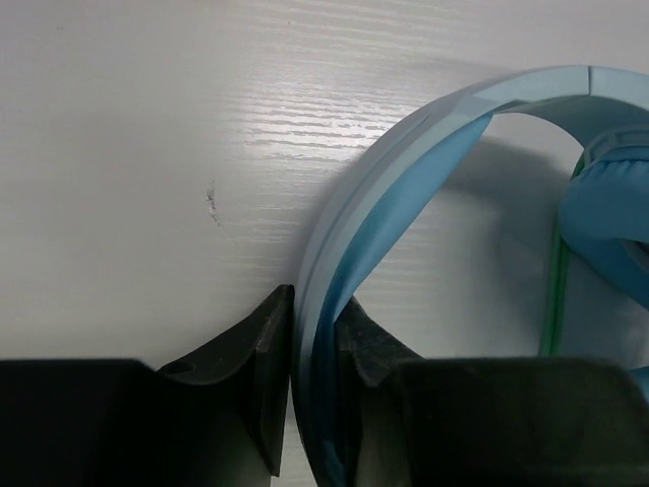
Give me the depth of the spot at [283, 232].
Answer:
15.3 centimeters.
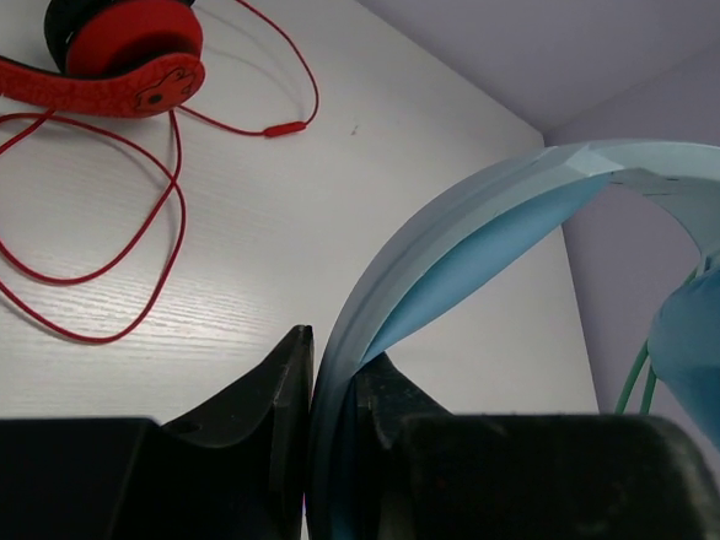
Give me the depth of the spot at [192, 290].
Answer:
32.4 centimeters.
